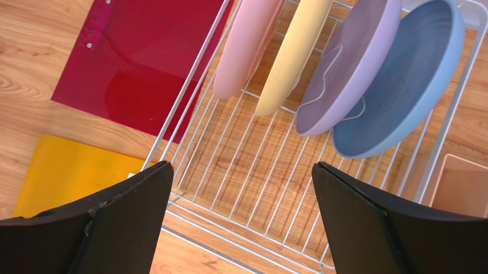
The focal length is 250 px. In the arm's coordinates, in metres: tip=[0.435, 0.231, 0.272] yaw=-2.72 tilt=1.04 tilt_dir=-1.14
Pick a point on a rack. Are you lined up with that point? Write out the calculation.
Rack: pixel (243, 160)
Where the gripper would land if lowered vertically: (245, 170)
Error right in the image ≈ -0.004 m
Error up in the image ≈ 0.017 m
Image right, in the arm's axes = (cos(yaw), sin(yaw)) = (cos(-2.72), sin(-2.72)) = (-0.912, -0.409)
Image up, in the arm's axes = (-sin(yaw), cos(yaw)) = (0.409, -0.912)
Move = error right × image right + error up × image up = -0.004 × (-0.912, -0.409) + 0.017 × (0.409, -0.912) = (0.011, -0.014) m
New position = tip + move = (0.435, 0.231) + (0.011, -0.014) = (0.446, 0.217) m
Length of the move = √(0.011² + (-0.014)²) = 0.018 m
Lined up (within 0.02 m)? 0.018 < 0.02, so yes
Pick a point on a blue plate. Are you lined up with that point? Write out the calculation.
Blue plate: pixel (404, 93)
Where the gripper would land if lowered vertically: (245, 170)
Error right in the image ≈ 0.163 m
Error up in the image ≈ 0.075 m
Image right, in the arm's axes = (cos(yaw), sin(yaw)) = (cos(-2.72), sin(-2.72)) = (-0.912, -0.409)
Image up, in the arm's axes = (-sin(yaw), cos(yaw)) = (0.409, -0.912)
Move = error right × image right + error up × image up = 0.163 × (-0.912, -0.409) + 0.075 × (0.409, -0.912) = (-0.118, -0.135) m
New position = tip + move = (0.435, 0.231) + (-0.118, -0.135) = (0.317, 0.096) m
Length of the move = √((-0.118)² + (-0.135)²) = 0.179 m
Lined up (within 0.02 m)? 0.179 ≥ 0.02, so no
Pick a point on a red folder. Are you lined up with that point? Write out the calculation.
Red folder: pixel (141, 37)
Where the gripper would land if lowered vertically: (245, 170)
Error right in the image ≈ -0.182 m
Error up in the image ≈ 0.233 m
Image right, in the arm's axes = (cos(yaw), sin(yaw)) = (cos(-2.72), sin(-2.72)) = (-0.912, -0.409)
Image up, in the arm's axes = (-sin(yaw), cos(yaw)) = (0.409, -0.912)
Move = error right × image right + error up × image up = -0.182 × (-0.912, -0.409) + 0.233 × (0.409, -0.912) = (0.261, -0.138) m
New position = tip + move = (0.435, 0.231) + (0.261, -0.138) = (0.696, 0.093) m
Length of the move = √(0.261² + (-0.138)²) = 0.295 m
Lined up (within 0.02 m)? 0.295 ≥ 0.02, so no
